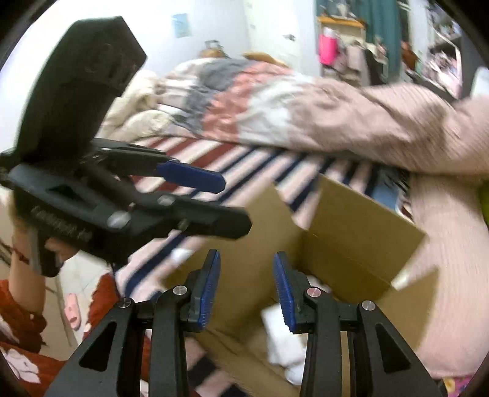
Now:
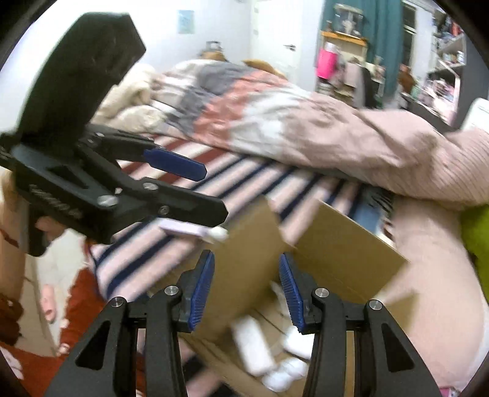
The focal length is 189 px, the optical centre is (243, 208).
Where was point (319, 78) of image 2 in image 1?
[323, 64]
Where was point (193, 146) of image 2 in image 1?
[203, 143]
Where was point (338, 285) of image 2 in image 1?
[355, 268]
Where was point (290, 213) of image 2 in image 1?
[304, 199]
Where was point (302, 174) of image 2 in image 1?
[314, 159]
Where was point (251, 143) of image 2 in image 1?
[260, 134]
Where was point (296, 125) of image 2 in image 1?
[302, 110]
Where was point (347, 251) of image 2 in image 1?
[362, 229]
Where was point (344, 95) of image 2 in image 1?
[350, 79]
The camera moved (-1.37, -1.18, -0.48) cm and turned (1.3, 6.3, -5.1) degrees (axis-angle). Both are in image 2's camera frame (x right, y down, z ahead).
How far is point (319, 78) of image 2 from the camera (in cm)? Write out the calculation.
Match in image 1: (323, 64)
Lens distortion: too large to triangulate
Depth by eye ≈ 194.4 cm
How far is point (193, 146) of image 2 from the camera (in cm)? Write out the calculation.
Match in image 1: (203, 143)
Lens distortion: small
Without the rotation = (203, 143) rotated by (-1.3, -6.3, 5.1) degrees = (187, 142)
Disparity in x = 187 − 193 = -6 px, too small to triangulate
Depth by eye ≈ 58.9 cm
